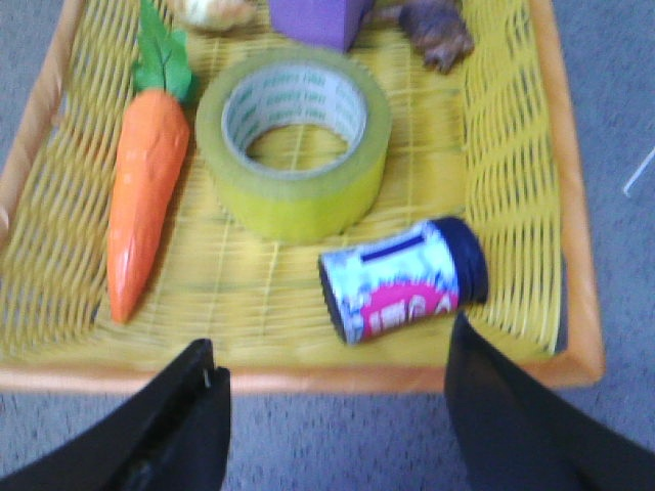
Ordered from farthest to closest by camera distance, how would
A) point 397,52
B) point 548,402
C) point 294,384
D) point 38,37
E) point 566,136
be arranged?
point 38,37
point 397,52
point 566,136
point 294,384
point 548,402

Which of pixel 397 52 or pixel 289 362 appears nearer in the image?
pixel 289 362

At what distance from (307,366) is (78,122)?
8.31 inches

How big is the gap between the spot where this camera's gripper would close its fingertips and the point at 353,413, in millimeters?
163

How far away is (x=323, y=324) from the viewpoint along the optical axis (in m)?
0.28

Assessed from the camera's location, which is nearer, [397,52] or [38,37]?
[397,52]

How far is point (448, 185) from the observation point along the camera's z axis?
319 millimetres

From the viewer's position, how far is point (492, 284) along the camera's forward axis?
268 millimetres

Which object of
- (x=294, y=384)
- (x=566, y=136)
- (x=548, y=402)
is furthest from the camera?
(x=566, y=136)

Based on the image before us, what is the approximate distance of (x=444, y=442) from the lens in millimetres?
258

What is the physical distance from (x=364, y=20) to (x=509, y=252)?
0.20 meters

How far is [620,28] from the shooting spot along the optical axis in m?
0.39

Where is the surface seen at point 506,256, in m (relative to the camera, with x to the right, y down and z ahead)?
(0.096, 0.012, 0.268)

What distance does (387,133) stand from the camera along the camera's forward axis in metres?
0.28

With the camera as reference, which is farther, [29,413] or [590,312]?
[29,413]

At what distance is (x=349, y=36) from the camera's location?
14.13 inches

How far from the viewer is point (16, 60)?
1.310 ft

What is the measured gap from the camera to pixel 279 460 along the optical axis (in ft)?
0.84

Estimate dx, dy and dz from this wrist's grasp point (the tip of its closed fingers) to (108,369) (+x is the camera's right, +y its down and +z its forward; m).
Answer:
(-0.094, 0.026, 0.099)

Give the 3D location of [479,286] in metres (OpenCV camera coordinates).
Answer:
(0.076, 0.026, 0.248)

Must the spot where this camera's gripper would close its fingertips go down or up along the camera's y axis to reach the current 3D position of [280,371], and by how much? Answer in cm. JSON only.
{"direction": "down", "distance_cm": 2.6}

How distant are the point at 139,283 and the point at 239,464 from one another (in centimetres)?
11.0

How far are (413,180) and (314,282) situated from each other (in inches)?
3.71

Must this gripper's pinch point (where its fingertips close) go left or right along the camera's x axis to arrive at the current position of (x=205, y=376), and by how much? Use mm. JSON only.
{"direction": "left", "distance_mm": 27}

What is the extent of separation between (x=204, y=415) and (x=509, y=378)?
5.8 centimetres

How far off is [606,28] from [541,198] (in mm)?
215

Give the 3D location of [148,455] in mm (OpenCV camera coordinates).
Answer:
(-26, 33, 75)
